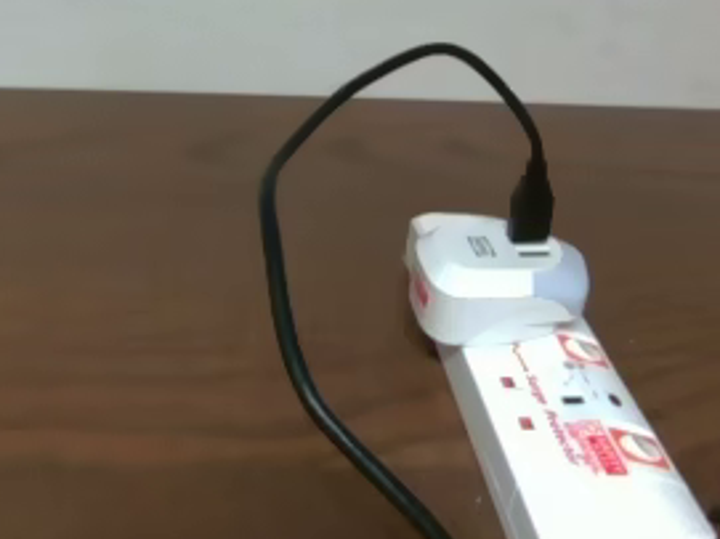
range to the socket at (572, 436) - 318 millimeters.
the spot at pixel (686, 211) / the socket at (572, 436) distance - 262 millimeters.
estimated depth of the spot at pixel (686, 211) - 531 millimeters.
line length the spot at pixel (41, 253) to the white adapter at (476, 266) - 219 millimeters.
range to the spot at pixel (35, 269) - 411 millimeters.
